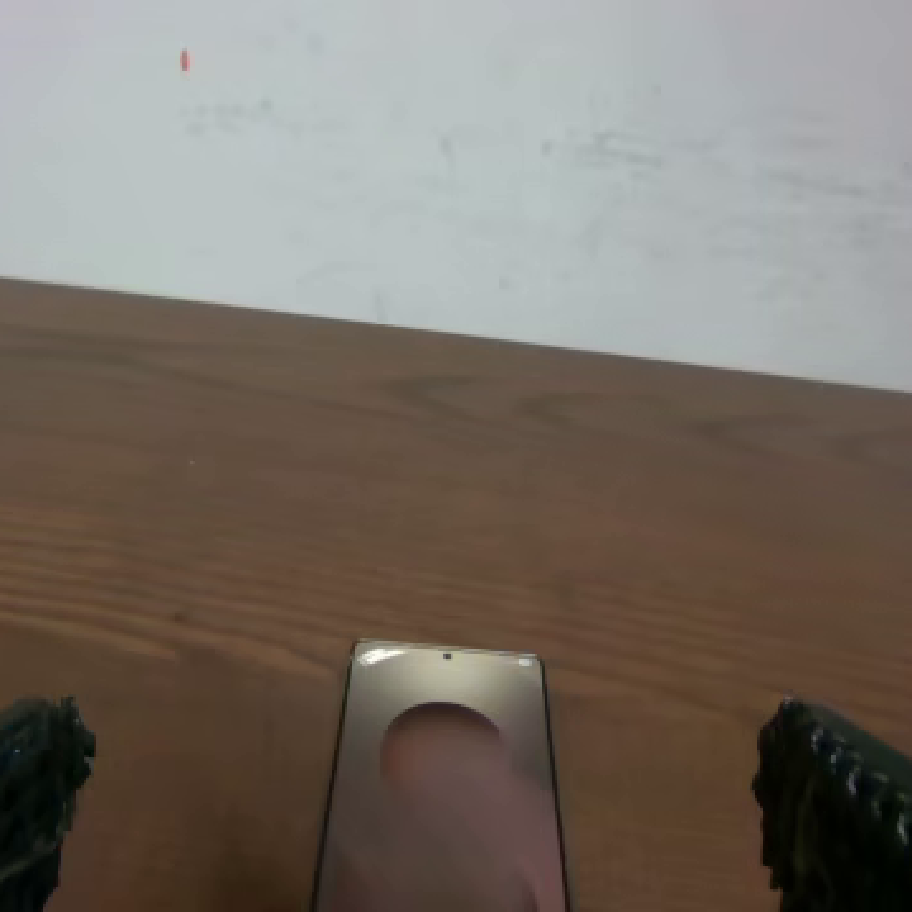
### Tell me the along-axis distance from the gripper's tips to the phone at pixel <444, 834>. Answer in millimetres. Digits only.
116

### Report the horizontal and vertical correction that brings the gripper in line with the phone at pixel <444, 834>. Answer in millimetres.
7 right, 157 down

